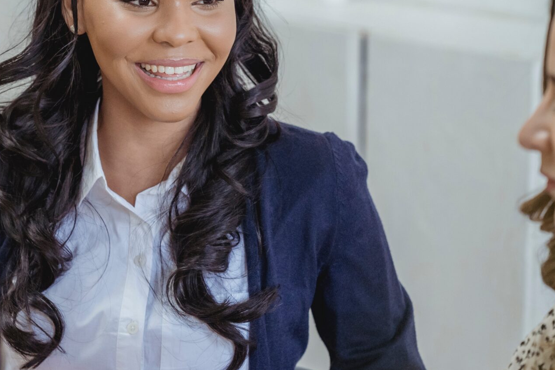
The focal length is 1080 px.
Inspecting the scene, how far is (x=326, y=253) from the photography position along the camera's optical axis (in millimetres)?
1398

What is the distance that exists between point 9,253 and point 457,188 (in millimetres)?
1440

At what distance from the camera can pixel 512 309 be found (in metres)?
2.51

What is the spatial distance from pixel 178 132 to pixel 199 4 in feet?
0.64

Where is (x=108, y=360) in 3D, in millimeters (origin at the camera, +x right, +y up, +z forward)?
(-206, -213, 1337)

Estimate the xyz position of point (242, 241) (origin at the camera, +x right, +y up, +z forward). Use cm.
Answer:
(-4, -7, 138)

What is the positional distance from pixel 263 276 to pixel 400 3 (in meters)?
1.92

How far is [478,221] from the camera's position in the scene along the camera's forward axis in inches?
100

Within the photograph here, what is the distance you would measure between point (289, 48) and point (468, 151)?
0.60 m

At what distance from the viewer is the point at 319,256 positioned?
1.40 meters

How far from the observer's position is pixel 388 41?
8.70ft

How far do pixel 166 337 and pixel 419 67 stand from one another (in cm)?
142

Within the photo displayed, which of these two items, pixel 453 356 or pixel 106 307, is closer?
pixel 106 307

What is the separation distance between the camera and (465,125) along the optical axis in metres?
2.52

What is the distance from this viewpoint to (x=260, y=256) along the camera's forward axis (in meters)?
1.37

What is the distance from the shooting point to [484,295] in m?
2.57

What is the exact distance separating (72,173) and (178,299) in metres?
0.23

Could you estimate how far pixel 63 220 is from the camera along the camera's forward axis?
1.38 m

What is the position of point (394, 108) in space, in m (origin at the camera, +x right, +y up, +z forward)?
(0.29, 0.19, 2.68)

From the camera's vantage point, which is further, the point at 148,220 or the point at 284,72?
the point at 284,72

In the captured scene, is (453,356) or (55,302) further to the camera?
(453,356)
